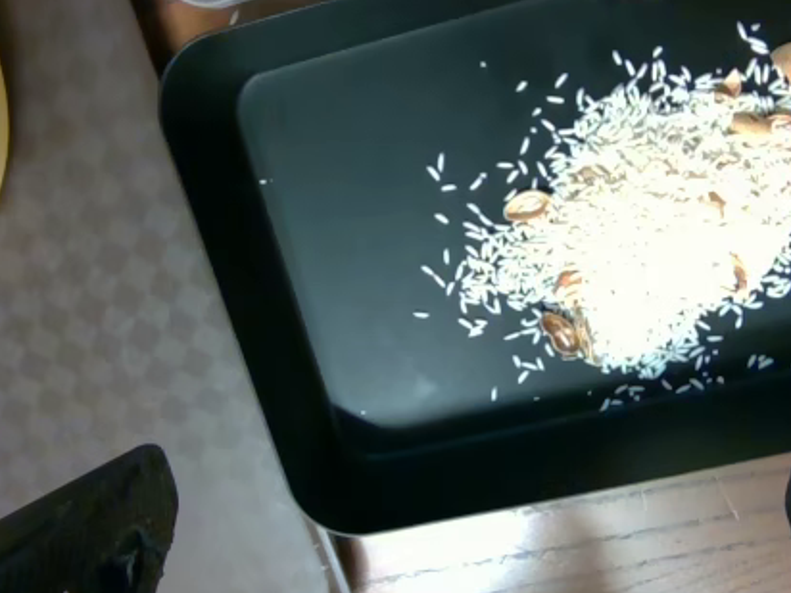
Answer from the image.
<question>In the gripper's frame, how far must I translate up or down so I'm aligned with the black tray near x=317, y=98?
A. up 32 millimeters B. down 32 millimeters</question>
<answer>A. up 32 millimeters</answer>
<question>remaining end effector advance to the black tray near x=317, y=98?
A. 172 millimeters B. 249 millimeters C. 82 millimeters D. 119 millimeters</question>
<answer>A. 172 millimeters</answer>
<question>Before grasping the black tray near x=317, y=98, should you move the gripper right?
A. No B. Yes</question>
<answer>A. No</answer>
